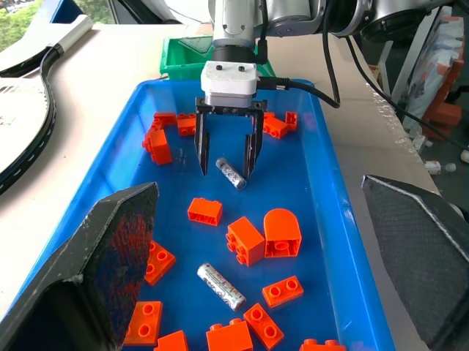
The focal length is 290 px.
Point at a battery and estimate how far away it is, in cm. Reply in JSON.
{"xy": [207, 273], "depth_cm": 23.3}
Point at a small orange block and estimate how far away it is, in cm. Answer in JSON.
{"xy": [266, 329], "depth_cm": 20.3}
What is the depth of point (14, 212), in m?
0.302
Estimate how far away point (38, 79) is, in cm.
48.6
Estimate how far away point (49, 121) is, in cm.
39.6
